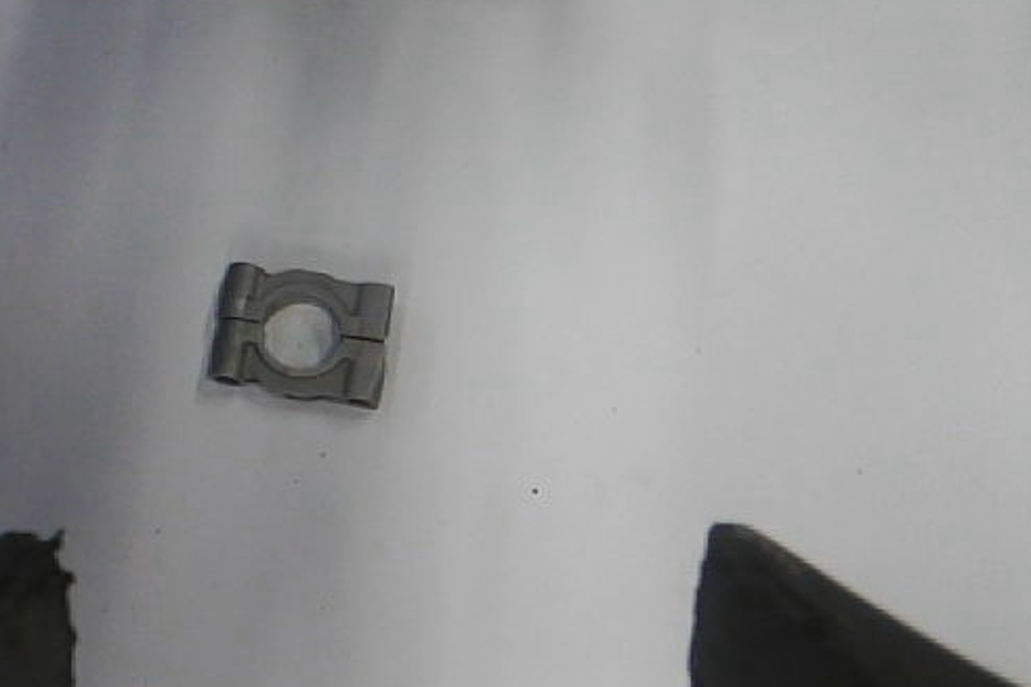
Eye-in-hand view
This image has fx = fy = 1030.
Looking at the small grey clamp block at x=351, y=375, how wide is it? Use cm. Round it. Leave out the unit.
5
